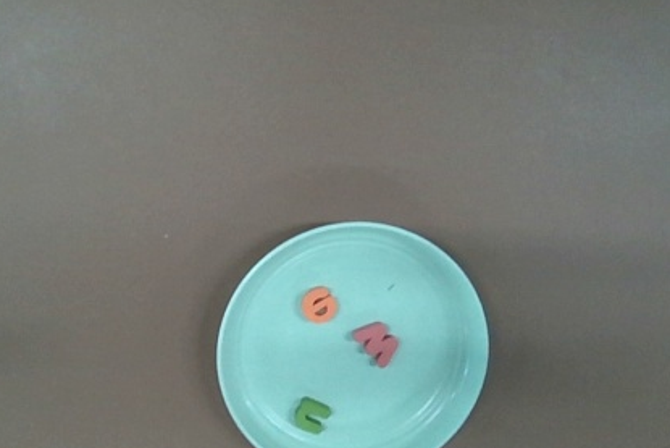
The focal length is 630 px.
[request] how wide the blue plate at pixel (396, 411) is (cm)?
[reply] Approximately 19.9 cm.
